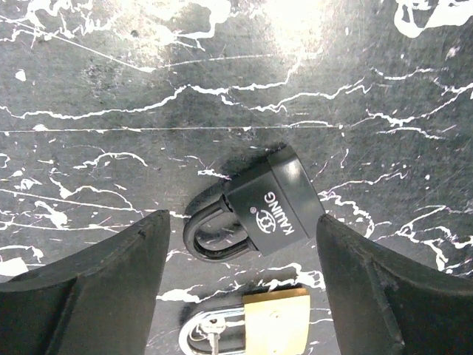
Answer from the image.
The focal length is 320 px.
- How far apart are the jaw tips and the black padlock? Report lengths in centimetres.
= 3.6
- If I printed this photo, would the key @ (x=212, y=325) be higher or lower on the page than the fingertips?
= lower
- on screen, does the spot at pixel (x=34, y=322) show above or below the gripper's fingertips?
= below
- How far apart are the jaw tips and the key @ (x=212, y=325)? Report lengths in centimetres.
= 13.7
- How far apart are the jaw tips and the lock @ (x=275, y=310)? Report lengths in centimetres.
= 11.9
